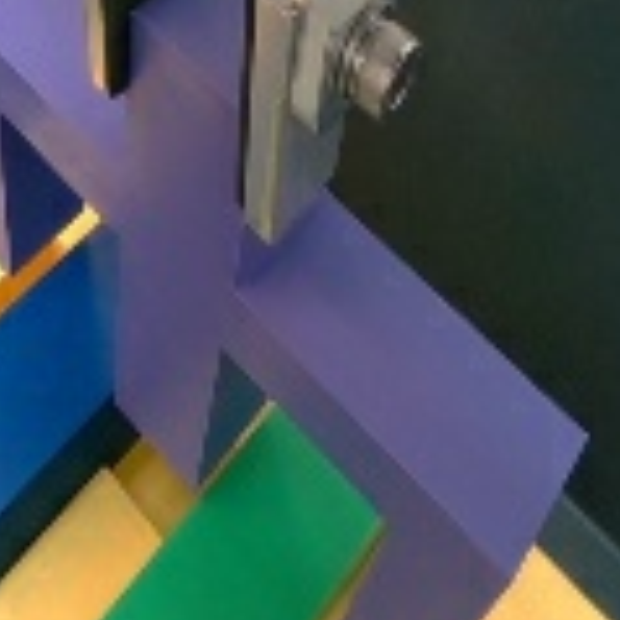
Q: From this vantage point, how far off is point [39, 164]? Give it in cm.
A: Approximately 21.8 cm
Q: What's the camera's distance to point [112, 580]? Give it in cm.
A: Approximately 22.7 cm
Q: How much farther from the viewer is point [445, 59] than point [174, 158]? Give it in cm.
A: Approximately 15.3 cm
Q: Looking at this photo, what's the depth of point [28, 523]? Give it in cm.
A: Approximately 22.0 cm
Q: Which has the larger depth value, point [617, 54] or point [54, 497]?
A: Point [617, 54]
